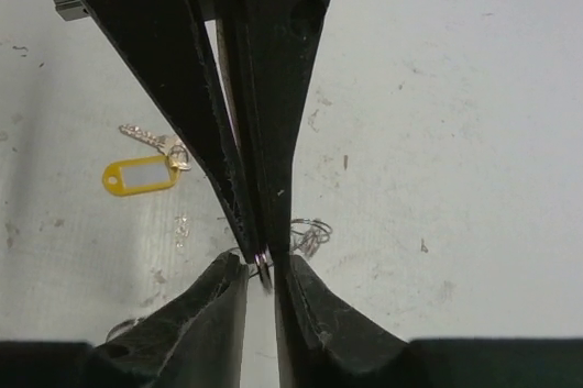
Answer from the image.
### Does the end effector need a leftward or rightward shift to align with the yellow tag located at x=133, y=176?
left

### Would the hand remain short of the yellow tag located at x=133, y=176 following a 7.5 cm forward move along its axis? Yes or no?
yes

